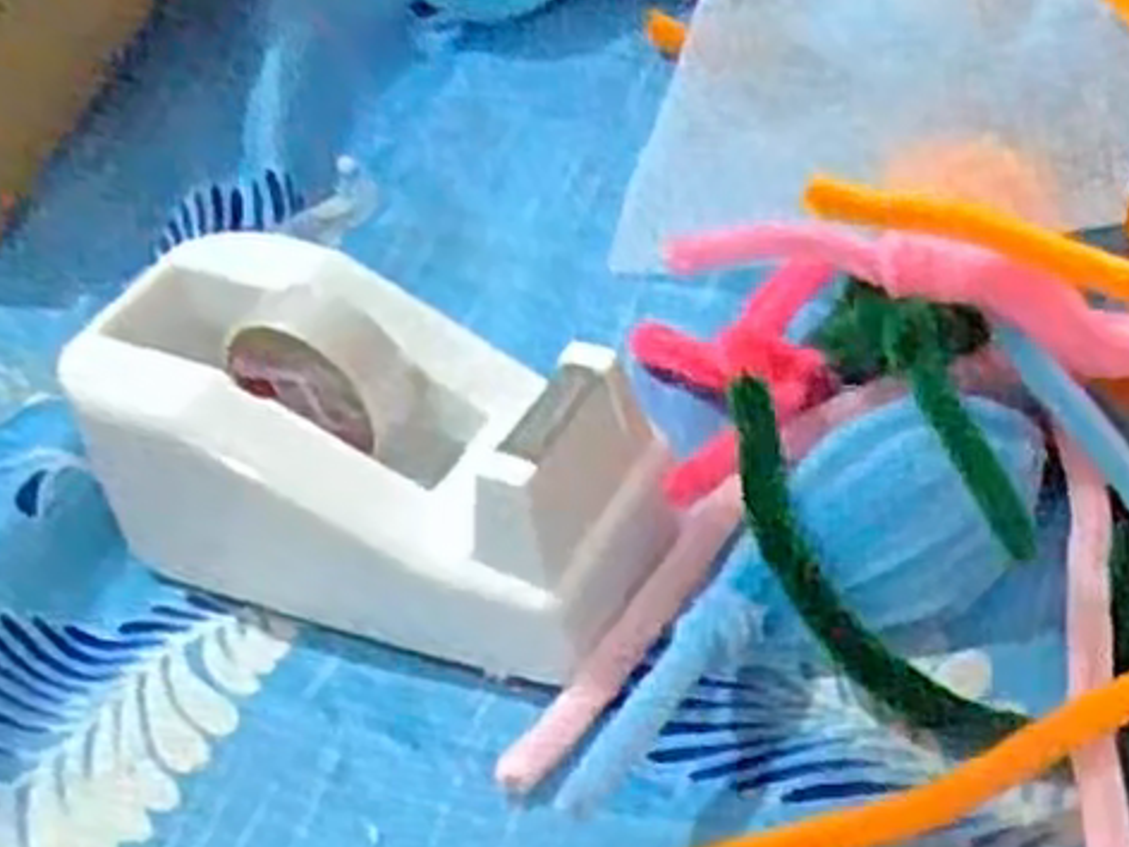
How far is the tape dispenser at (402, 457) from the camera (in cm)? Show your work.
Edge pixels: (63, 350), (664, 552)
Physical size: about 11.2 cm
Size in the image = sqrt((664 - 63)^2 + (552 - 350)^2) = 634 px
Focal length: about 1650 px
Depth = focal length * physical size / size in the image = 1650 * 11.2 / 634 = 29.1 cm
